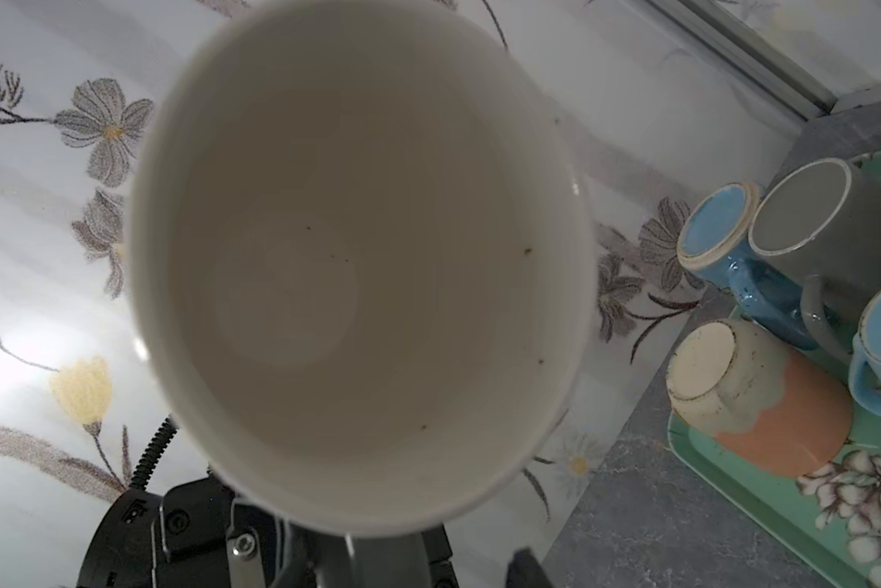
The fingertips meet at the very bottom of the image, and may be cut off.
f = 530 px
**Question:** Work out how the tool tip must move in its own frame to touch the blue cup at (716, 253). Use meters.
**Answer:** right 0.258; down 0.083; forward 0.331

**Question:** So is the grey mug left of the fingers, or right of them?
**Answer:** right

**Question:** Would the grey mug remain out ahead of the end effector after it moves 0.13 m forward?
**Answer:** Yes

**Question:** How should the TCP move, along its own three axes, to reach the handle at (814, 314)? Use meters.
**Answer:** right 0.277; down 0.086; forward 0.242

